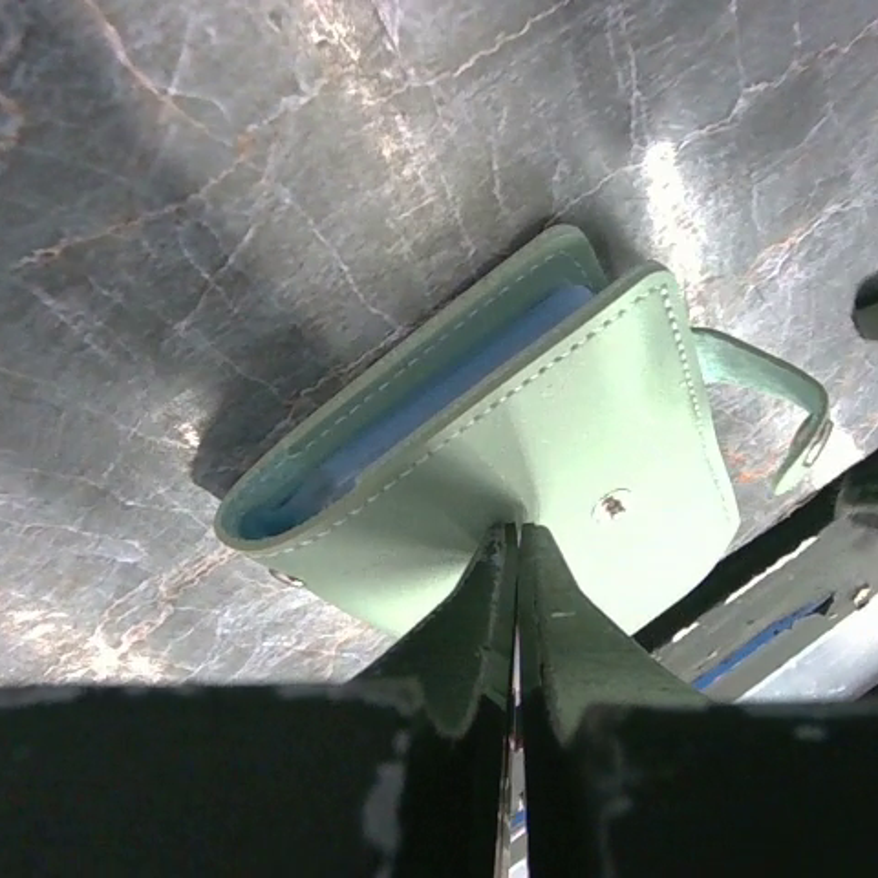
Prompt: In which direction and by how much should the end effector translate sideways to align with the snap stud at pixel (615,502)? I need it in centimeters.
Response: right 1.9 centimetres

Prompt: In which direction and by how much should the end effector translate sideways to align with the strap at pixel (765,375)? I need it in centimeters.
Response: right 4.8 centimetres

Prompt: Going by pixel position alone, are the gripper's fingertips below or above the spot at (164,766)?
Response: above

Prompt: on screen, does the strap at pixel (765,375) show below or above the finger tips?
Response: above

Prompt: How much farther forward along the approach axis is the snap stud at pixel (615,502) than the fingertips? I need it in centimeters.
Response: roughly 1.0 centimetres

